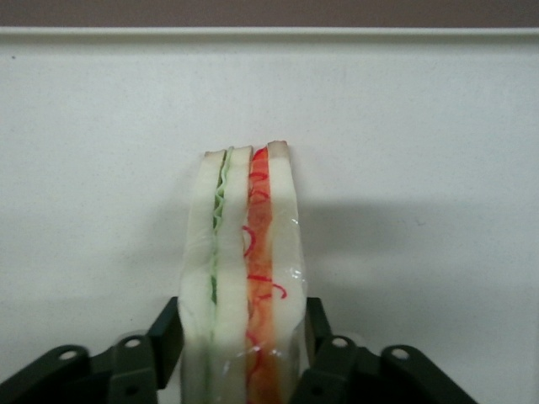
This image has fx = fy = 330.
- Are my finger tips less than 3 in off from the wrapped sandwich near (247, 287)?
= Yes.
